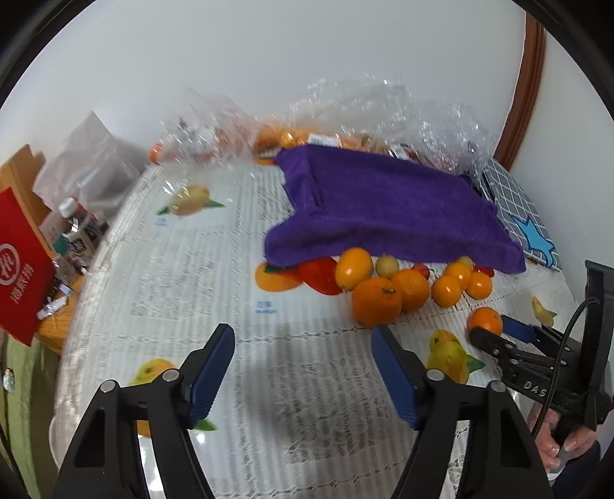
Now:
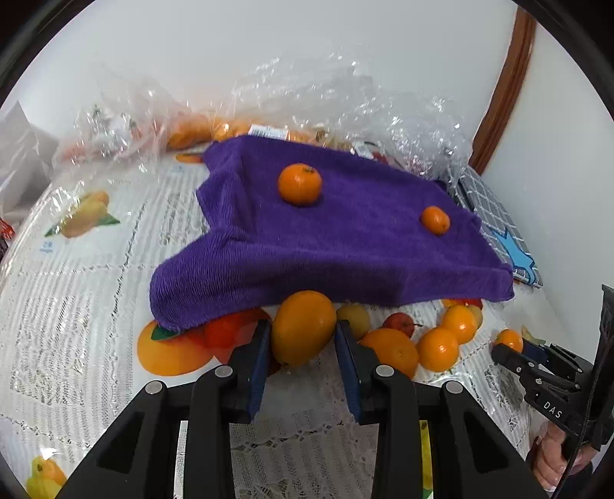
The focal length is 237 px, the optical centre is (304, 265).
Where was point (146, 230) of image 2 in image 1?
[247, 211]
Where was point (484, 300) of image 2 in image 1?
[496, 270]
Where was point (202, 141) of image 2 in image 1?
[270, 146]
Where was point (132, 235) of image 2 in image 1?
[237, 213]
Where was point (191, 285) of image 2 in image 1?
[292, 239]
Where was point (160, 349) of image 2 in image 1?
[271, 277]
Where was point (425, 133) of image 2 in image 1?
[450, 134]
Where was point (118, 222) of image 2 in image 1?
[222, 205]
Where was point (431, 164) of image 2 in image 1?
[458, 160]
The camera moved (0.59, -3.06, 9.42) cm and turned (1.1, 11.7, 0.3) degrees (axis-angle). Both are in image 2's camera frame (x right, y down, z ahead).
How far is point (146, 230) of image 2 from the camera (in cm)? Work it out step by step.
Same point in image 1: (247, 211)
Lens distortion: too large to triangulate
Estimated depth ≈ 15.8 cm
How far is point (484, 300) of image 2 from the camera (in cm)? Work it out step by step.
Same point in image 1: (496, 270)
Lens distortion: too large to triangulate
Estimated depth ≈ 22.6 cm
